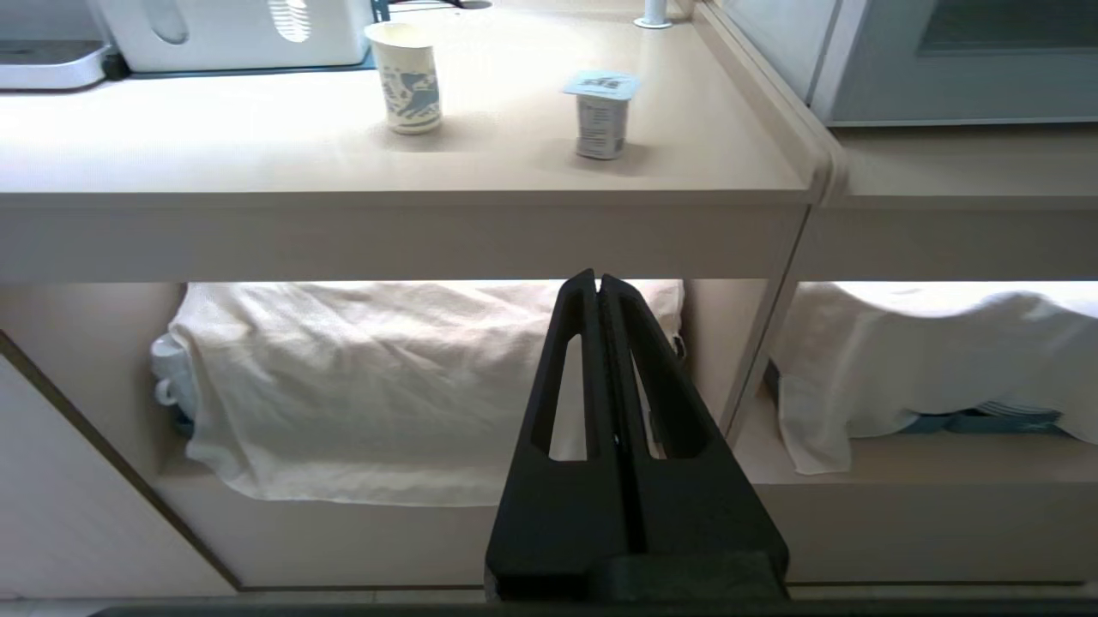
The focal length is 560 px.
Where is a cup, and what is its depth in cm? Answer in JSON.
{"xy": [401, 48], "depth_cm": 48.8}
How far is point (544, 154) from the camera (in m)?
0.52
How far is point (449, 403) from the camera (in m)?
0.80
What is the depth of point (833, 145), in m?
0.48
